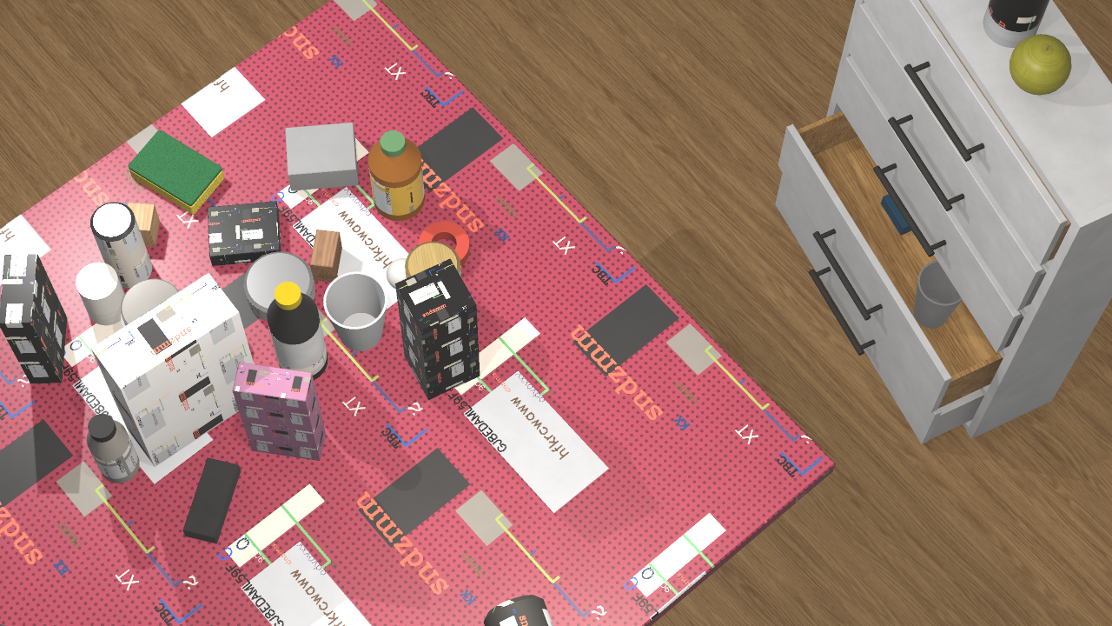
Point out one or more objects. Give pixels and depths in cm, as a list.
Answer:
- box (243, 232): 259.1 cm
- block (326, 256): 255.8 cm

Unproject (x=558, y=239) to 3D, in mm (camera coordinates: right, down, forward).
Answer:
(3, -92, 2622)

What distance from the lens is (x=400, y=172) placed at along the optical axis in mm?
2535

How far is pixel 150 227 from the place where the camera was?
101.38 inches

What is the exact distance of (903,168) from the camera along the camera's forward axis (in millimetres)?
3233

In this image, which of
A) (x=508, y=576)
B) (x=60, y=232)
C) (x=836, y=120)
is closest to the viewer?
(x=508, y=576)

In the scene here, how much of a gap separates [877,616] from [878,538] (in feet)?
0.433

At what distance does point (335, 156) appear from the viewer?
2.621m

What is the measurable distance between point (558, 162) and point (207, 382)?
1387 mm

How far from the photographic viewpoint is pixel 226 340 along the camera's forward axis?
7.702 ft

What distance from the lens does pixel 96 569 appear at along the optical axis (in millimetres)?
2429

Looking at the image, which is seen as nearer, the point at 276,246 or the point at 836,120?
the point at 276,246

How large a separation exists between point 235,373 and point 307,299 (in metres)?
0.121

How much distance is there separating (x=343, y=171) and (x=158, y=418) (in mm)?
419

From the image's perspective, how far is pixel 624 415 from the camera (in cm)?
252.1

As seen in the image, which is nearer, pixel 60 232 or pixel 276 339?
pixel 276 339

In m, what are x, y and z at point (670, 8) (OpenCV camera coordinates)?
(0.209, -0.558, 3.823)

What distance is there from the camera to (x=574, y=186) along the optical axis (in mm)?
3660
